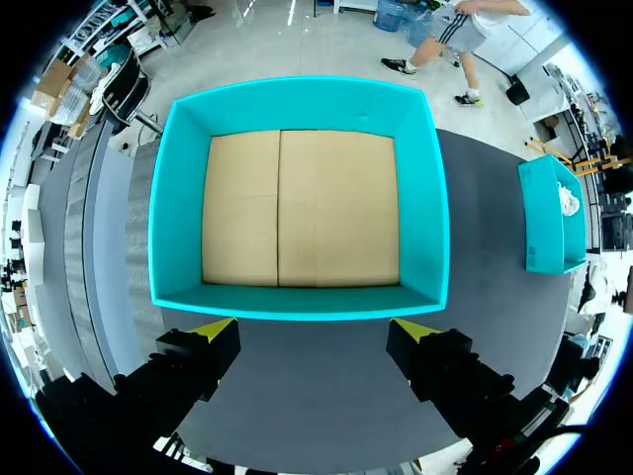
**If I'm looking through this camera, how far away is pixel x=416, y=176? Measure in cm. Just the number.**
27.2

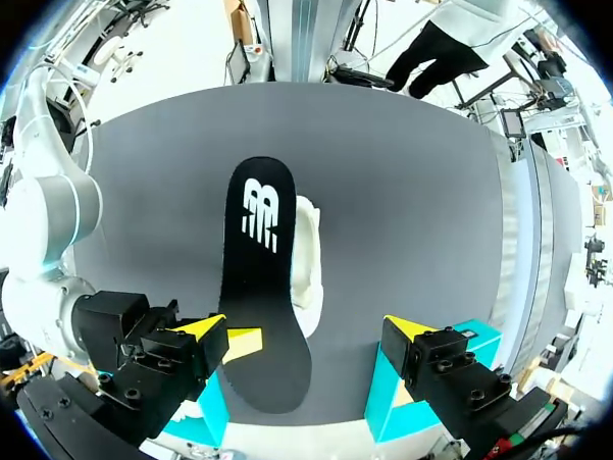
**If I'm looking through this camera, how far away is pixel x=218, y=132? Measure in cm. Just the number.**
44.5

